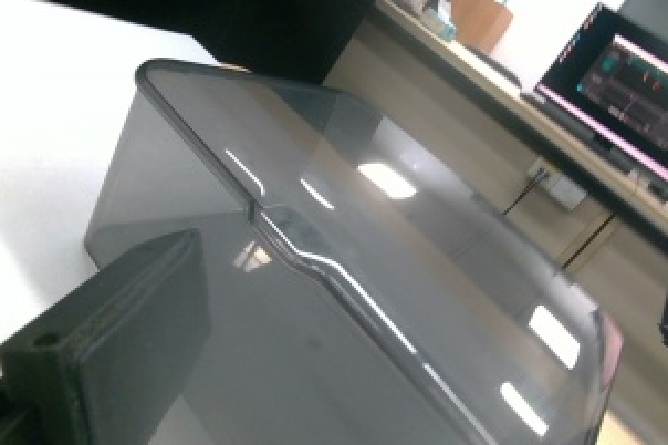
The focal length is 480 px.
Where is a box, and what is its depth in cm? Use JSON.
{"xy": [408, 359], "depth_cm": 14.6}
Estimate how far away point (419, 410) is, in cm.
14.5
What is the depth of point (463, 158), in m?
1.523
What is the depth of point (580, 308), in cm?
25.6
